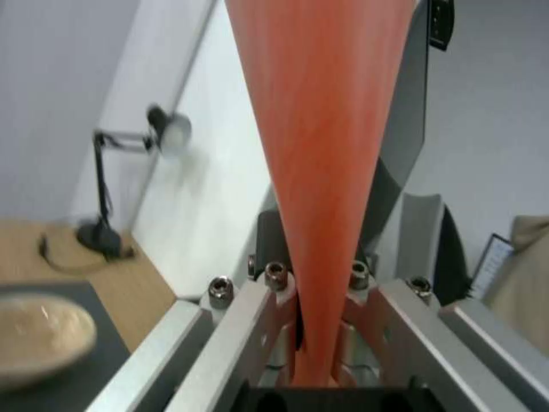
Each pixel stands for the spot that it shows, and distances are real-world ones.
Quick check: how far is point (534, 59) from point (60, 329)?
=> 341.3 centimeters
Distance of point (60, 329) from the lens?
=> 55.7 centimeters
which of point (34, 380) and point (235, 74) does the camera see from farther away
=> point (235, 74)
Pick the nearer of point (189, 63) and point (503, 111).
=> point (189, 63)
